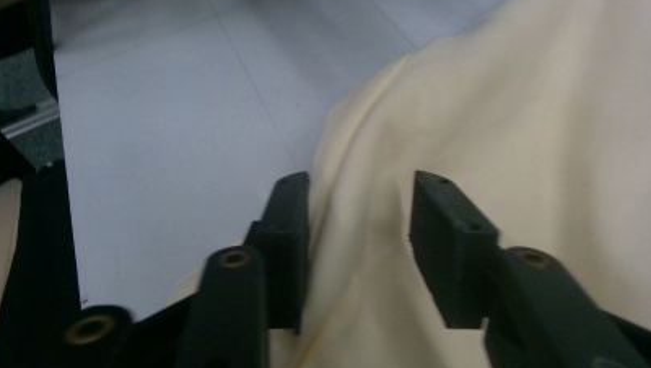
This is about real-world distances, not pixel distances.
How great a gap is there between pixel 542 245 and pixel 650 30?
137mm

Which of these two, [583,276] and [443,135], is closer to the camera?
[583,276]

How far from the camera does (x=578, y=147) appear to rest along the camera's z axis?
0.510 feet

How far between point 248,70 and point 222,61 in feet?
0.065

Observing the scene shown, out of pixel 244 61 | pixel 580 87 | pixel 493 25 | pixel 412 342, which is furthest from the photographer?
pixel 244 61

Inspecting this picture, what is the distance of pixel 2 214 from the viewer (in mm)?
275

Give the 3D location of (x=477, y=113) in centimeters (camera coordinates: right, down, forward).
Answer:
(7.3, -3.4, 16.7)

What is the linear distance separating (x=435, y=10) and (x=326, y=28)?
6.8 cm

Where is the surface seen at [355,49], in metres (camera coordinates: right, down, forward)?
(0.018, -0.079, 0.208)

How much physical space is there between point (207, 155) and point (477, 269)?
0.480 ft

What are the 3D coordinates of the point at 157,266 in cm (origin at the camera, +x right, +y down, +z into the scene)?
(-7.5, 3.6, 15.7)

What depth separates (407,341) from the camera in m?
0.109

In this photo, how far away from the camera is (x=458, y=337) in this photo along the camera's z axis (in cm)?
10.6

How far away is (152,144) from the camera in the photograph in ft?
0.622

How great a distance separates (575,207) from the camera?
0.475 feet

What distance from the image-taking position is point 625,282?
12.6 centimetres

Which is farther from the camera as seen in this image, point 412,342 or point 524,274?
point 412,342

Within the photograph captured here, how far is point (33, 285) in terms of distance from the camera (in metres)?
0.244

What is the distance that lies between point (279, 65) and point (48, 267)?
8.54 inches

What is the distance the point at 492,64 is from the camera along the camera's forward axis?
0.177 meters

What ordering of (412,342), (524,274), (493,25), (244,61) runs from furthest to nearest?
(244,61)
(493,25)
(412,342)
(524,274)

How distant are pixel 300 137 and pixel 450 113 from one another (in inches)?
2.94

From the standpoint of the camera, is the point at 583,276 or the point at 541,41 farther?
the point at 541,41
